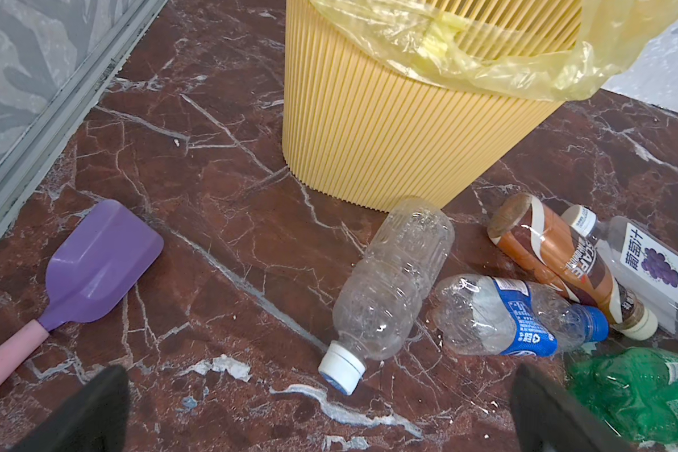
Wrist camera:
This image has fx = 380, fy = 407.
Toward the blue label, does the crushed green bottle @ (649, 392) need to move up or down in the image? Up.
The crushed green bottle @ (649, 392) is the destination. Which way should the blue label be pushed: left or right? Right.
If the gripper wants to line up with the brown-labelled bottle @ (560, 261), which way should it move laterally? Right.
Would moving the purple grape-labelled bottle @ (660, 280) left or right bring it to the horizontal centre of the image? Left.
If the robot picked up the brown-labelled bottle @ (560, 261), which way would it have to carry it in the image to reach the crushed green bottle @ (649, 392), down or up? Down.
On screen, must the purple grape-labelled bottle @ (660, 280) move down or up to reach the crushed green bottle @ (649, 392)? Down.
